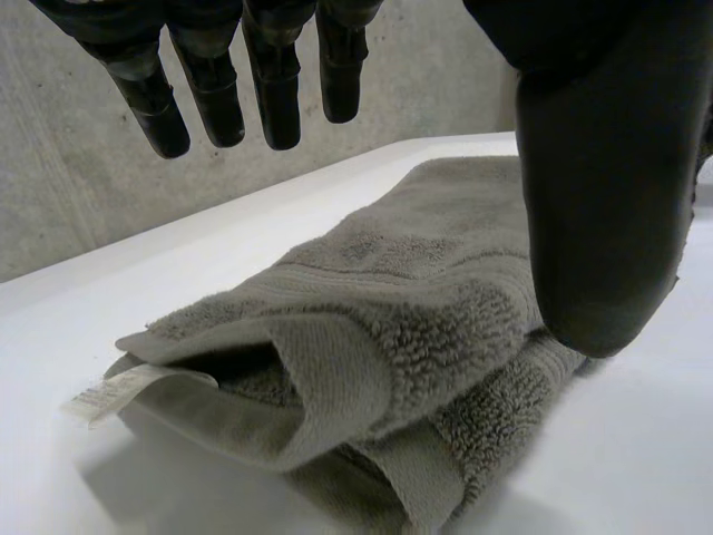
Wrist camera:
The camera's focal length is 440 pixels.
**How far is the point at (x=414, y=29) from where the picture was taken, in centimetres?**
approx. 94.8 cm

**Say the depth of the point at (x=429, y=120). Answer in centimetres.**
approx. 103.0 cm

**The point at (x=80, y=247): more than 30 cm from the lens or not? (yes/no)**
yes

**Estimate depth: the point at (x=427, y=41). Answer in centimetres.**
approx. 98.3 cm

